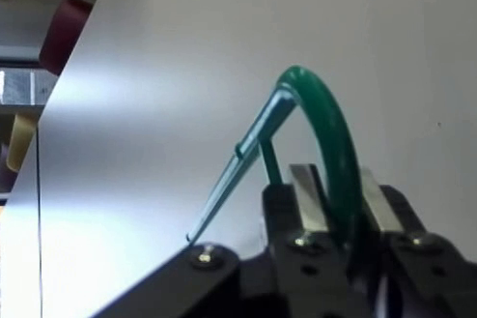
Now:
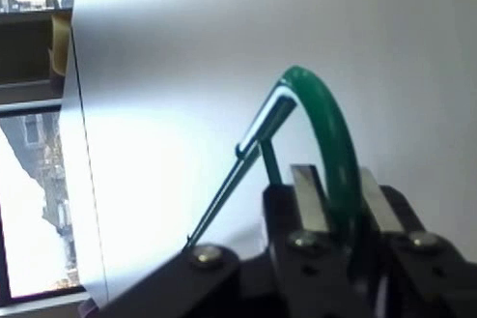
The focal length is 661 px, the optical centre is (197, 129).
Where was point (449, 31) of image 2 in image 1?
[464, 195]
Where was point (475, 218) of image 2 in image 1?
out of view
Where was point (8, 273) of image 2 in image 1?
out of view
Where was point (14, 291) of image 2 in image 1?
out of view
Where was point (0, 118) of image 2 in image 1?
out of view
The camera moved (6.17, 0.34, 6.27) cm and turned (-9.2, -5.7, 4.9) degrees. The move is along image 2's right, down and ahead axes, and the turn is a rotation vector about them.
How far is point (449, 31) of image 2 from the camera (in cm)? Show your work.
Match in image 1: (464, 195)
Lens distortion: small
Without the rotation = (464, 195) rotated by (9.2, 5.7, -4.9) degrees = (544, 62)
Parallax in x = 544 - 449 = 95 px
Pixels from centre = 544 - 197 = 347 px
Depth = (focal length × move right - pixels from centre × move ahead) / parallax = (661 × 6.17 - 347 × 6.27) / 95 = (4078.37 - 2175.69) / 95 = 1902.68 / 95 = 20.0 cm
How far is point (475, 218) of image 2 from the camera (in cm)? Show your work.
Match in image 1: out of view, so can't triangulate
Depth by eye ≈ 19.8 cm
